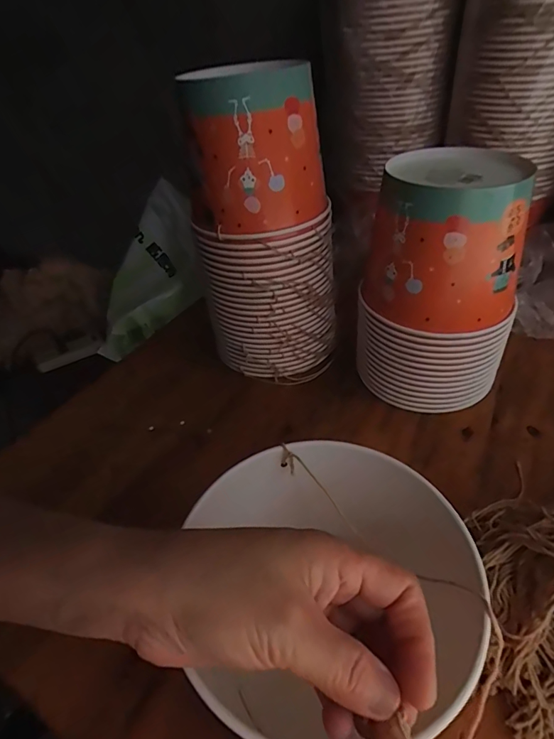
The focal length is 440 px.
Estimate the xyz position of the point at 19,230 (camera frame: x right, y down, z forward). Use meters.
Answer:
(-0.740, -0.399, 1.256)

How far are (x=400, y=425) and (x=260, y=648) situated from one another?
1.154 feet

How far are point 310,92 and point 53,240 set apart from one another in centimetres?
114.1

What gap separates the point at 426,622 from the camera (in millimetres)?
182

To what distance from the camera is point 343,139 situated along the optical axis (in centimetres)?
60.3

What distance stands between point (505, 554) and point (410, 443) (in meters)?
0.16

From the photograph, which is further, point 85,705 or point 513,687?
point 85,705

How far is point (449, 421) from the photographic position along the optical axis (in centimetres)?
47.2

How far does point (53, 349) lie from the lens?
101.8 centimetres

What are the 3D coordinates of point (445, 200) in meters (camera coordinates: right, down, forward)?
(0.138, -0.138, 0.359)

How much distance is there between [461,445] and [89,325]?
880mm

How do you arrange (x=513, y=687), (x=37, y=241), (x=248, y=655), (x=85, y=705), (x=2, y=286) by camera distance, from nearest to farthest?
(x=248, y=655) < (x=513, y=687) < (x=85, y=705) < (x=2, y=286) < (x=37, y=241)

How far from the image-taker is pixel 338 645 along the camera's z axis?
165 mm

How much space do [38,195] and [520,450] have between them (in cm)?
113.4

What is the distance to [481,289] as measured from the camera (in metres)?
0.39

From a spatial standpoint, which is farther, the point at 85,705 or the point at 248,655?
the point at 85,705

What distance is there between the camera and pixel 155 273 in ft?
3.09

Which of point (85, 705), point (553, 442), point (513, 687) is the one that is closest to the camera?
point (513, 687)

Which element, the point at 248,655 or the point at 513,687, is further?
the point at 513,687

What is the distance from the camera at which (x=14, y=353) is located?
1022mm

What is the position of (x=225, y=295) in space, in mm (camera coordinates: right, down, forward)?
(-59, -85, 505)

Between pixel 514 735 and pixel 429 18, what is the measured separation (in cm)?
66.6

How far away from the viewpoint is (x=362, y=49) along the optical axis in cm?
52.2
